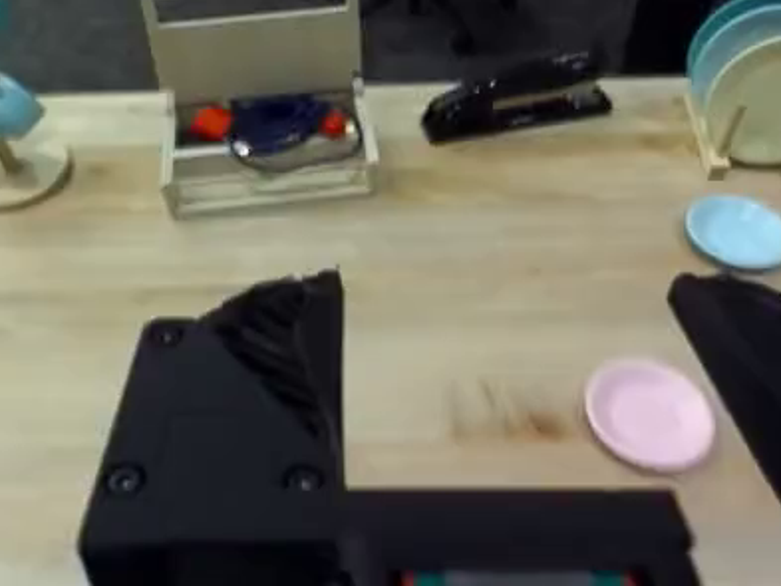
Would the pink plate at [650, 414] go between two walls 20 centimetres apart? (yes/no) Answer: Yes
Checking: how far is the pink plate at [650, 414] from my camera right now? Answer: Around 47.6 centimetres
